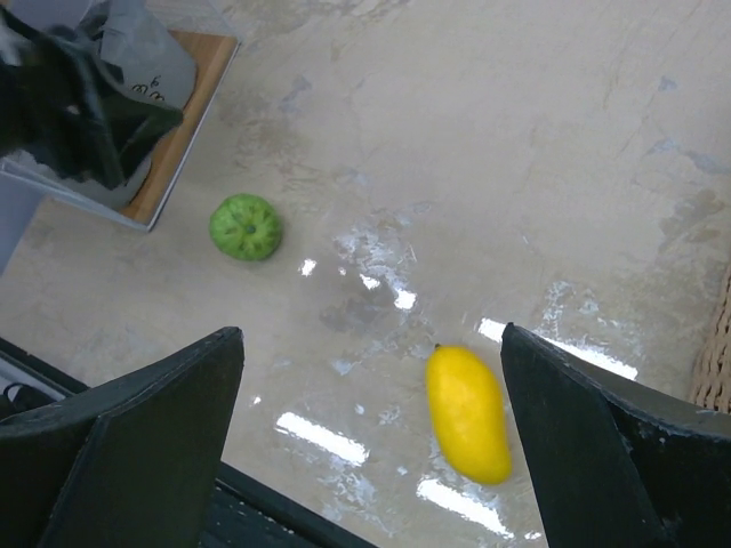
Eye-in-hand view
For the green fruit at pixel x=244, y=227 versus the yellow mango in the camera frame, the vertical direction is up.
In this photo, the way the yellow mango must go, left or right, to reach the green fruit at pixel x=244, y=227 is left.
